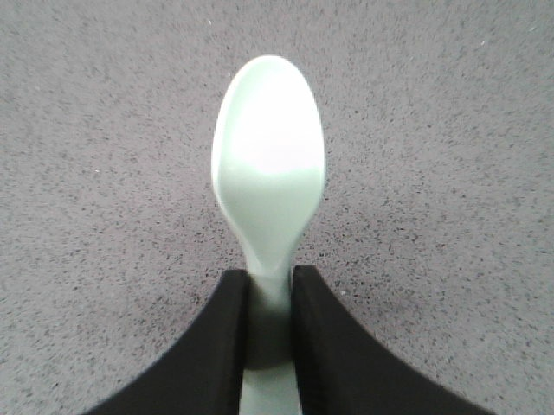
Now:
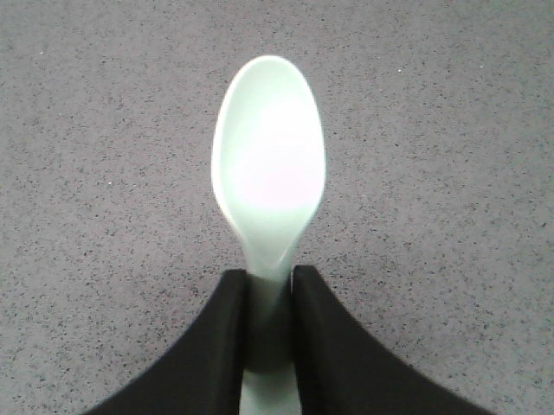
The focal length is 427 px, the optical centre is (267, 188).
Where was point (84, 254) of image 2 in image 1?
[70, 254]
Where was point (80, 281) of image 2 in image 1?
[67, 285]
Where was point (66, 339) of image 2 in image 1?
[53, 350]
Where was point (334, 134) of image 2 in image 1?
[355, 113]
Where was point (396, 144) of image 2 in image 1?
[429, 126]
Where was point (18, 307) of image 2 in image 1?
[0, 313]
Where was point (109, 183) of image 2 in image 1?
[96, 171]
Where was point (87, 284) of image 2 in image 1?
[75, 289]
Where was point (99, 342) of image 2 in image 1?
[91, 355]
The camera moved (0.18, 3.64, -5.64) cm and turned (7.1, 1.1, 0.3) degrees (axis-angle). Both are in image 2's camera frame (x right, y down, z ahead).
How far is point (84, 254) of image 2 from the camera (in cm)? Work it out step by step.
In image 1: (70, 254)
Lens distortion: small
With the camera's turn undone = (70, 254) rotated by (-7.1, -1.1, -0.3) degrees = (55, 312)
Parallax in y = 312 - 254 = 58 px
Pixels from centre = 312 - 188 = 124 px
Depth = (focal length * move down - pixels from centre * move ahead) / parallax = (427 * 3.64 - 124 * (-5.64)) / 58 = (1554.28 - (-699.36)) / 58 = 2253.64 / 58 = 38.9 cm
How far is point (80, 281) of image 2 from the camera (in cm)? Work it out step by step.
In image 1: (67, 285)
Lens distortion: small
With the camera's turn undone = (67, 285) rotated by (-7.1, -1.1, -0.3) degrees = (50, 345)
Parallax in y = 345 - 281 = 64 px
Pixels from centre = 345 - 188 = 157 px
Depth = (focal length * move down - pixels from centre * move ahead) / parallax = (427 * 3.64 - 157 * (-5.64)) / 64 = (1554.28 - (-885.48)) / 64 = 2439.76 / 64 = 38.1 cm
